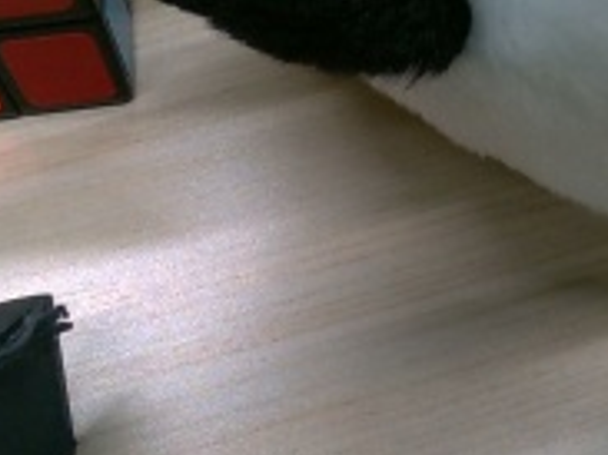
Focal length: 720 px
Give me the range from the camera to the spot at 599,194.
7.8 cm
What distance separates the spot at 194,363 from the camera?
10.4 cm
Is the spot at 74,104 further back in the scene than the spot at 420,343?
yes
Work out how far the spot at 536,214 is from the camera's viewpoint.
11.3 cm
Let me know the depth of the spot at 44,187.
12.1 cm
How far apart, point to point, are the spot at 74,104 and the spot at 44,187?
1.5 cm
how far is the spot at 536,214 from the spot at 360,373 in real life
3.9 cm
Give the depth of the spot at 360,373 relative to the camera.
10.1 cm
